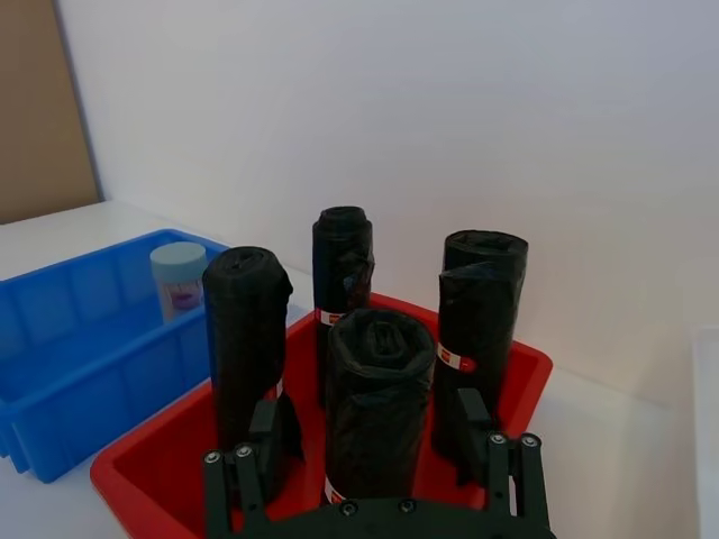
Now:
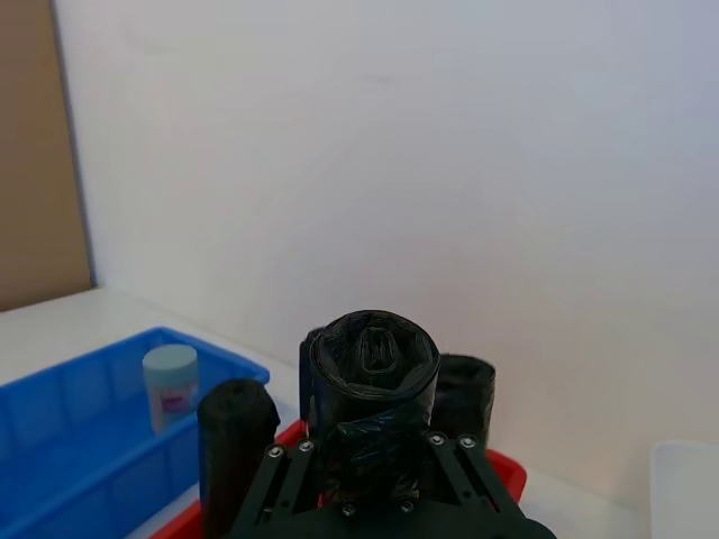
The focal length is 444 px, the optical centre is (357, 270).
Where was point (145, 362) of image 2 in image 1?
[152, 257]
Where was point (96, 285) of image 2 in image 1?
[102, 199]
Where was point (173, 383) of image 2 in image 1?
[182, 278]
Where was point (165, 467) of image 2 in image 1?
[177, 357]
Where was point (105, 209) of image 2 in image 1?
[104, 115]
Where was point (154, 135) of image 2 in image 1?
[149, 24]
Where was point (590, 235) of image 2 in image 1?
[638, 107]
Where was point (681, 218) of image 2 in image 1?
out of view
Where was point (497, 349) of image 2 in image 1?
hidden
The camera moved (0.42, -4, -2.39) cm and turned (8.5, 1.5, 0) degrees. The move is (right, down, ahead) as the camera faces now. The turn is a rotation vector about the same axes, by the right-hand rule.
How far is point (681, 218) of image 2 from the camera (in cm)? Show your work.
Match in image 1: out of view, so can't triangulate
Estimated depth ≈ 31.5 cm
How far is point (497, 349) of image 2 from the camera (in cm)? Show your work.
Match in image 1: hidden, so can't triangulate
Estimated depth ≈ 41.9 cm
